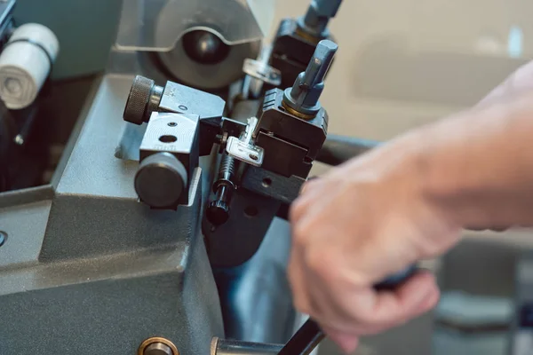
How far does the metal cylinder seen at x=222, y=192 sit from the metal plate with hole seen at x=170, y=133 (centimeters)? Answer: 7 cm
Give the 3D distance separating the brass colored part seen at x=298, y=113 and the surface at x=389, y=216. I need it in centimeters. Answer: 15 cm
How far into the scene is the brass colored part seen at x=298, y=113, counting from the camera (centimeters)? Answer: 57 cm
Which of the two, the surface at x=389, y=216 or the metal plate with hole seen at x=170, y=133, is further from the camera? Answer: the metal plate with hole seen at x=170, y=133
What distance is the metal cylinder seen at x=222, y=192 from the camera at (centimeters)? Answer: 60 cm
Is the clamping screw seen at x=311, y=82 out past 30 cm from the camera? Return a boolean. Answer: true
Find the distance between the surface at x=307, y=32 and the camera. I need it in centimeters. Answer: 69 cm
